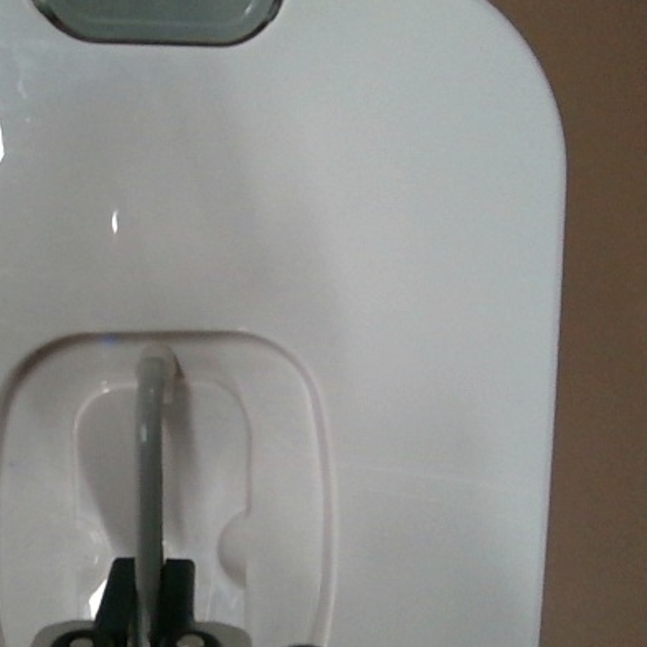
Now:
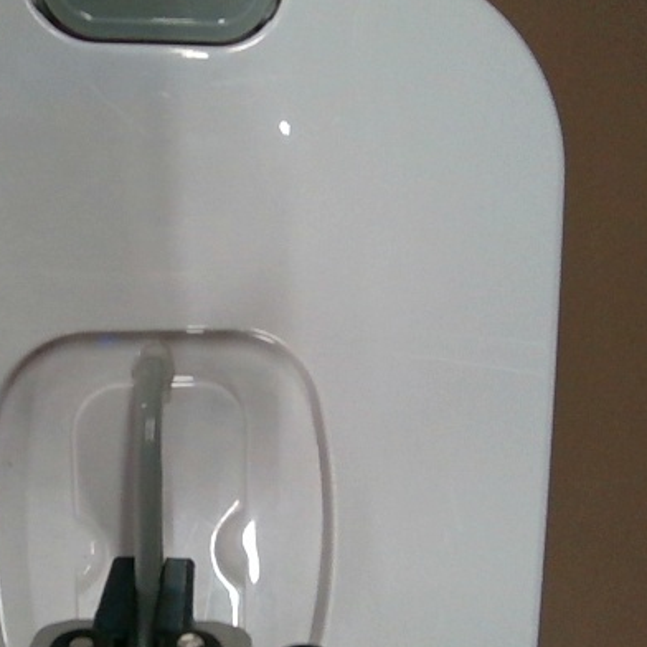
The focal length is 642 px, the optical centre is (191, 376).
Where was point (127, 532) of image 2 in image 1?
moved
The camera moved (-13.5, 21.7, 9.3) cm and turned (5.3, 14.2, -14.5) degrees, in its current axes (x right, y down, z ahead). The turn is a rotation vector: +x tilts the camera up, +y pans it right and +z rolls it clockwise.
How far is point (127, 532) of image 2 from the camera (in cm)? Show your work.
In image 1: it moved, so can't triangulate
Depth ≈ 17.8 cm
